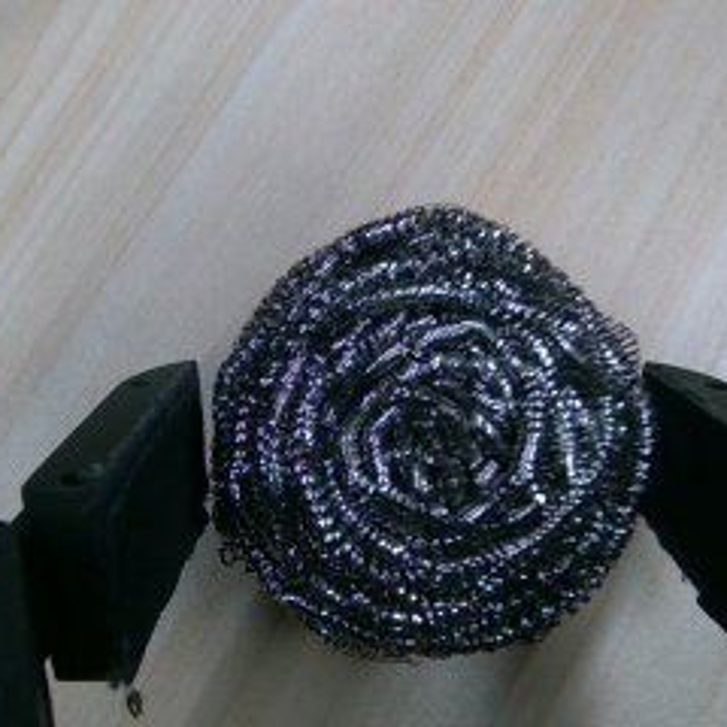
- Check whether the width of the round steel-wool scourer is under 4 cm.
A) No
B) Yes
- A
